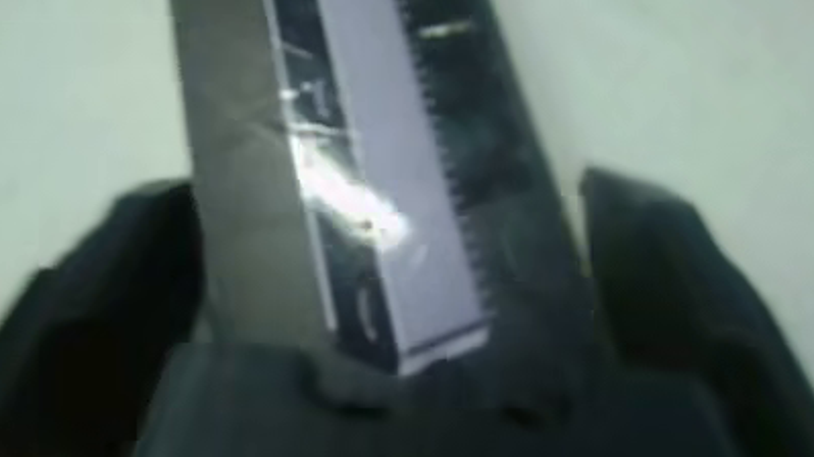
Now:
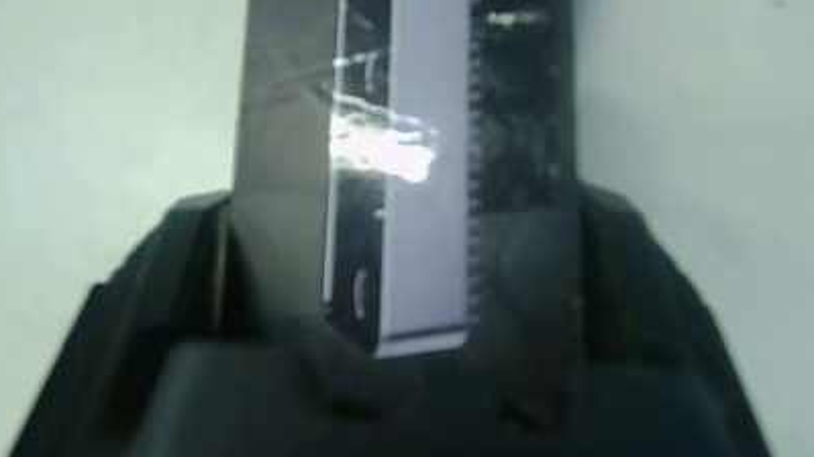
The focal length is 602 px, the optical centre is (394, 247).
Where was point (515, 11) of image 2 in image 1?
moved
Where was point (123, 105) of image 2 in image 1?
out of view
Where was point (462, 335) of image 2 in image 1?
moved
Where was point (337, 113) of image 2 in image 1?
moved
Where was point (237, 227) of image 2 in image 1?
moved
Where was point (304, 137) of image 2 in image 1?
moved
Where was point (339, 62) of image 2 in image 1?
moved
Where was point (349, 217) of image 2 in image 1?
moved
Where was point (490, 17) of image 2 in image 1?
moved
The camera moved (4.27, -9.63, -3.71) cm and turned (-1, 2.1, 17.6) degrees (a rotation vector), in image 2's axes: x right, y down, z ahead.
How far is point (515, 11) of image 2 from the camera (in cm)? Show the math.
In image 1: it moved, so can't triangulate
Depth ~ 9.5 cm
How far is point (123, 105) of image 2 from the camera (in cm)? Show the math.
In image 1: out of view, so can't triangulate
Depth ~ 19.3 cm
